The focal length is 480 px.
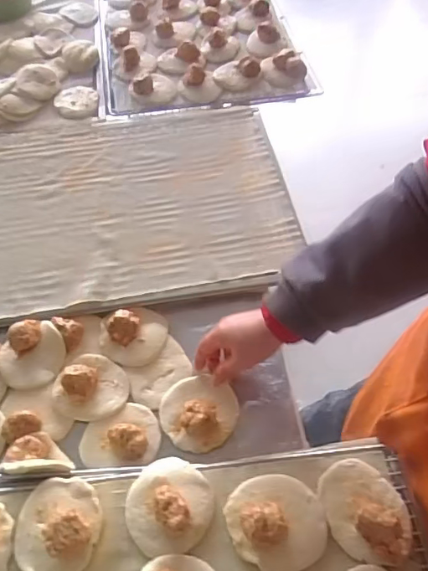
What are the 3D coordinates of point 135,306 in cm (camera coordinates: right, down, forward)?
(-11.6, 2.3, 69.0)

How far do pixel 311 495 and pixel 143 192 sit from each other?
0.52 m

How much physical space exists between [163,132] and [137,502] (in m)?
0.62

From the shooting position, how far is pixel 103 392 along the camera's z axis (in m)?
0.63

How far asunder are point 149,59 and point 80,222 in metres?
0.45

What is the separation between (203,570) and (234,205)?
505 millimetres

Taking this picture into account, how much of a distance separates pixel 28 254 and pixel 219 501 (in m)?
0.45

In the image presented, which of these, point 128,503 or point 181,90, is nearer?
point 128,503

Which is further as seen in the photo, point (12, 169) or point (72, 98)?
point (72, 98)

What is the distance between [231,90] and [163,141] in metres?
0.20

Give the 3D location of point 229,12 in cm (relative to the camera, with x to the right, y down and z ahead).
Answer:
(3.1, -66.0, 109.2)

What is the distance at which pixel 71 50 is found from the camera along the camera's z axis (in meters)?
1.02

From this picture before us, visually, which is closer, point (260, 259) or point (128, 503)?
point (128, 503)

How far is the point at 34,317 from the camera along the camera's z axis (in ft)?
2.19

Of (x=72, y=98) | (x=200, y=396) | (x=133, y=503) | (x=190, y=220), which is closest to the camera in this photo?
(x=133, y=503)

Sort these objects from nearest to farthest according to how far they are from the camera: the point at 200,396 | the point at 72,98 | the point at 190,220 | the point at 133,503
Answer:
the point at 133,503, the point at 200,396, the point at 190,220, the point at 72,98

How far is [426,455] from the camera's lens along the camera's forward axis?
50.3cm

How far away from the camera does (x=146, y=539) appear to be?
0.51m

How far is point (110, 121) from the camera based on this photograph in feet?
2.95

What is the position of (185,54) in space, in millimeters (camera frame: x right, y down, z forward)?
(-65, -497, 976)

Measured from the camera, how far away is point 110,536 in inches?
20.08

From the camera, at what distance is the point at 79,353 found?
2.152 feet

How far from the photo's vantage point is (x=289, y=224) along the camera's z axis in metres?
0.75
